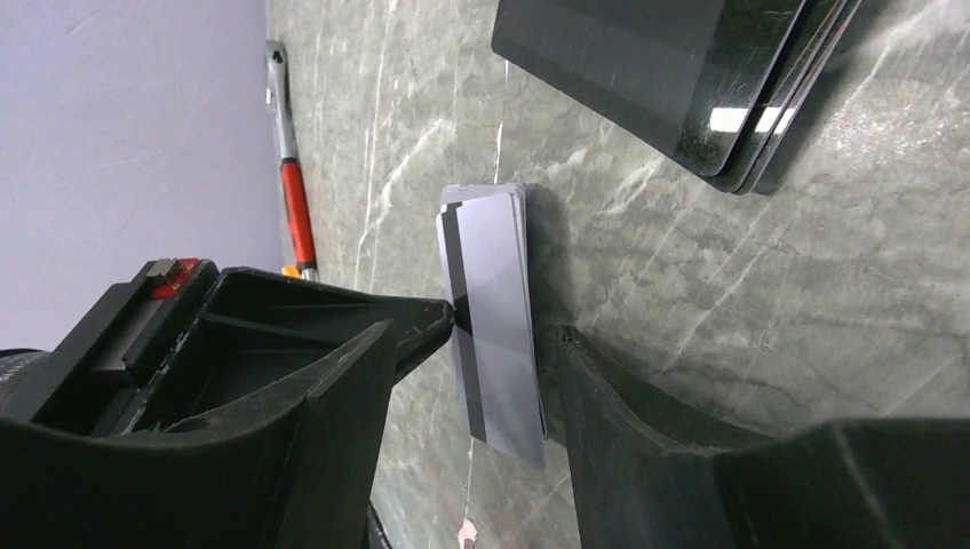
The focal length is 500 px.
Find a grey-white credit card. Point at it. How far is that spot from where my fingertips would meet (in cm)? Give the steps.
Where the fingertips would meet: at (474, 334), depth ~ 14.9 cm
Grey-white credit card: at (483, 208), depth ~ 16.3 cm
Forward = object depth - fingertip depth = 16.3 - 14.9 = 1.4 cm
Right of the fingertips ~ 0.2 cm
Down from the fingertips ~ -3.9 cm
Total distance = sqrt(forward**2 + right**2 + down**2) = sqrt(1.4**2 + 0.2**2 + (-3.9)**2) = 4.1 cm
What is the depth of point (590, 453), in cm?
9.8
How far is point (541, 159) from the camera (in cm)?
15.4
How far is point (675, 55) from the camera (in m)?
0.10
